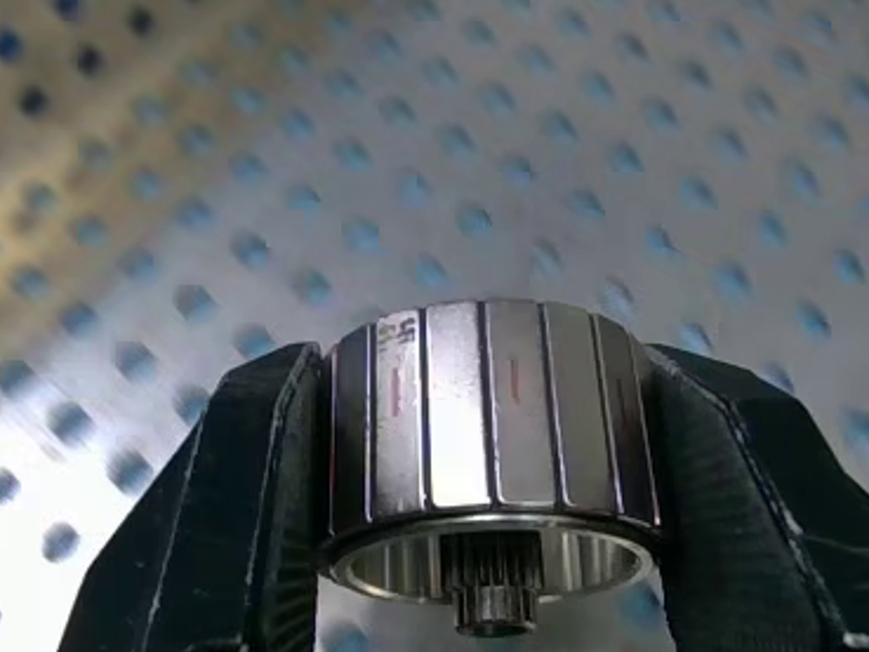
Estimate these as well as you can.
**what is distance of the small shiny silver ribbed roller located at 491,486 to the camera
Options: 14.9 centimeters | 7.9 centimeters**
7.9 centimeters

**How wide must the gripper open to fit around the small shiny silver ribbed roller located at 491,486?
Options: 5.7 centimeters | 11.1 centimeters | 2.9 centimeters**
2.9 centimeters

